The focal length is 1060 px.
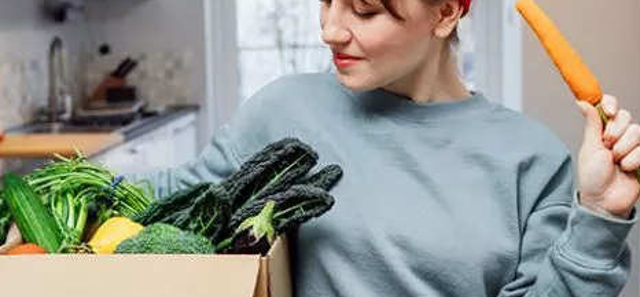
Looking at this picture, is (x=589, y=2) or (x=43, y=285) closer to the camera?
(x=43, y=285)

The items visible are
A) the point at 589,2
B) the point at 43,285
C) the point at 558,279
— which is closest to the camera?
the point at 43,285

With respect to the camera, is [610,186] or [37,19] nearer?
[610,186]

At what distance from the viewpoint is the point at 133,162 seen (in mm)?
4522

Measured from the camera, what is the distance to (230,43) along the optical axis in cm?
591

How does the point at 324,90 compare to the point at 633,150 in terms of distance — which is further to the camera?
the point at 324,90

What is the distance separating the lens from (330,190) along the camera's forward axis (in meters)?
1.21

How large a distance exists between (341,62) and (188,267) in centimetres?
34

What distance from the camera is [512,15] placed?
4.81 metres

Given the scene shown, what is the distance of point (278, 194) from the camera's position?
3.59ft

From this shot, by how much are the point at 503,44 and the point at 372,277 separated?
4.13m

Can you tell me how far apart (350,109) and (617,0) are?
3.36 meters

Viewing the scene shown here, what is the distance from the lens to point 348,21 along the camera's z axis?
1.18 m

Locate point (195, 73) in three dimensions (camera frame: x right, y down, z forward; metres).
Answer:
(-0.68, -0.41, 5.79)

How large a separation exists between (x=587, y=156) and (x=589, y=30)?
11.3ft

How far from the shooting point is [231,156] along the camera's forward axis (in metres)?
1.32

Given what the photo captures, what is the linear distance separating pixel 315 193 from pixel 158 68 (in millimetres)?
4840

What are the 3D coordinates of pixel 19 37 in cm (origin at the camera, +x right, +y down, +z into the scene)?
(-144, -53, 501)

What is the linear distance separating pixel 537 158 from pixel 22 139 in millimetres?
3261

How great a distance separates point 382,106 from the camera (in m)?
1.29

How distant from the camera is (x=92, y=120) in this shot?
192 inches

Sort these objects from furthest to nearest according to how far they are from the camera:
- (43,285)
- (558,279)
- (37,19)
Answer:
(37,19) → (558,279) → (43,285)

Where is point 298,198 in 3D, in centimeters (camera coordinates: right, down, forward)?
(-2, 5, 109)
